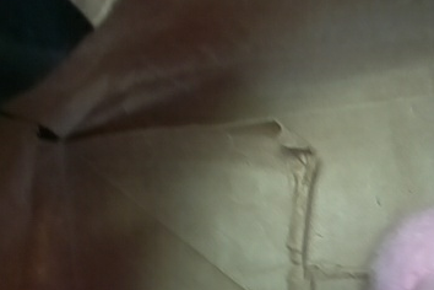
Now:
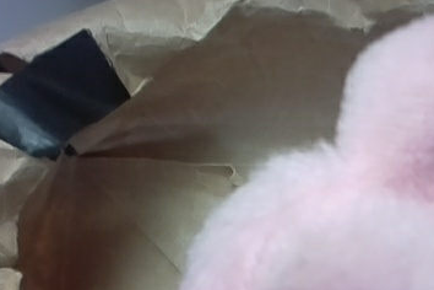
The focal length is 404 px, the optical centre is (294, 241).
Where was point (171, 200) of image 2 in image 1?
[199, 181]
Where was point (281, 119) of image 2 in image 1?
[334, 39]
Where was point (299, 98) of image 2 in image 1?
[358, 2]
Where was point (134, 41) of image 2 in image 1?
out of view
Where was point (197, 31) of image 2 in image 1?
out of view
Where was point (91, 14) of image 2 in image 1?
out of view
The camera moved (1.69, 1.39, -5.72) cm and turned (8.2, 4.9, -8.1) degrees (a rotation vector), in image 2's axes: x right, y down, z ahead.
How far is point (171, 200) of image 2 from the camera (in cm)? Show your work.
In image 1: (199, 181)
Lens distortion: small
With the camera's turn undone = (199, 181) rotated by (-8.2, -4.9, 8.1) degrees = (169, 223)
Parallax in y = 223 - 200 = 23 px
Pixels from centre = 223 - 241 = -18 px
Depth = (focal length * move down - pixels from centre * move ahead) / parallax = (404 * 1.39 - (-18) * (-5.72)) / 23 = (561.56 - 102.96) / 23 = 458.6 / 23 = 19.9 cm
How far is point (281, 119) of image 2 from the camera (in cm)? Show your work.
In image 1: (334, 39)
Lens distortion: small
With the camera's turn undone = (334, 39) rotated by (-8.2, -4.9, 8.1) degrees = (320, 113)
Parallax in x = 320 - 281 = 39 px
Pixels from centre = 320 - 294 = 26 px
Depth = (focal length * move right - pixels from centre * move ahead) / parallax = (404 * 1.69 - 26 * (-5.72)) / 39 = (682.76 - (-148.72)) / 39 = 831.48 / 39 = 21.3 cm
